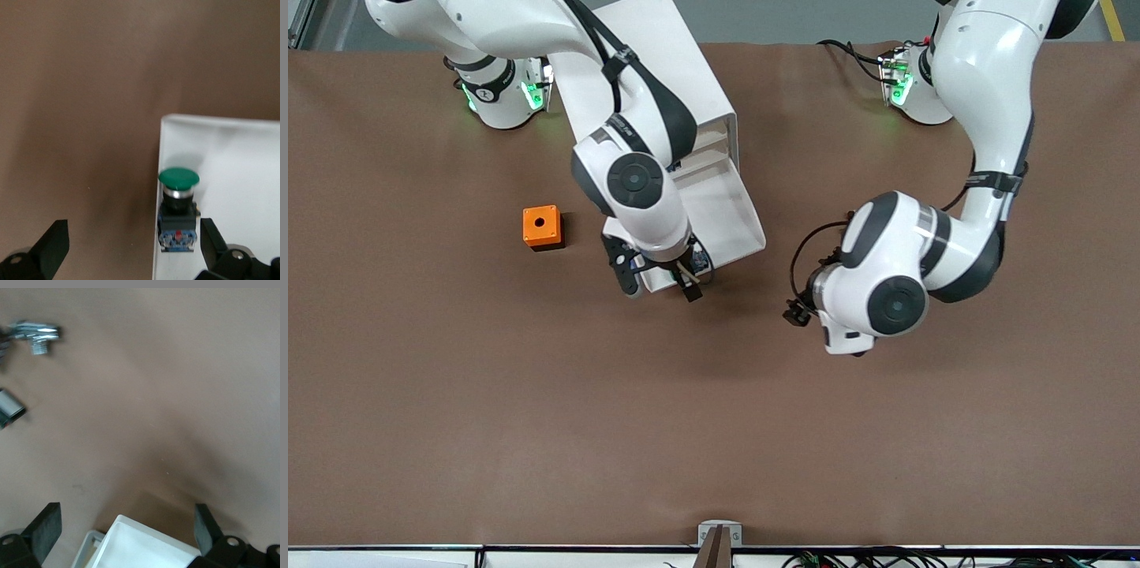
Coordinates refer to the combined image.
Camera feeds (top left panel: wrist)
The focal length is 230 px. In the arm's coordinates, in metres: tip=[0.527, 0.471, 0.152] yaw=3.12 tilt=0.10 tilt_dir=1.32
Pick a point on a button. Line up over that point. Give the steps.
Button: at (177, 210)
Where the gripper would land: (142, 160)
Error right in the image ≈ 0.039 m
Error up in the image ≈ -0.026 m
Image right, in the arm's axes = (cos(yaw), sin(yaw)) = (cos(3.12), sin(3.12)) = (-1.000, 0.022)
Image up, in the arm's axes = (-sin(yaw), cos(yaw)) = (-0.022, -1.000)
Move = error right × image right + error up × image up = 0.039 × (-1.000, 0.022) + (-0.026) × (-0.022, -1.000) = (-0.038, 0.027) m
Goal = tip + move = (0.527, 0.471) + (-0.038, 0.027) = (0.489, 0.498) m
Length of the move = √((-0.038)² + 0.027²) = 0.047 m
Lined up already (within 0.02 m)? 0.047 ≥ 0.02, so no
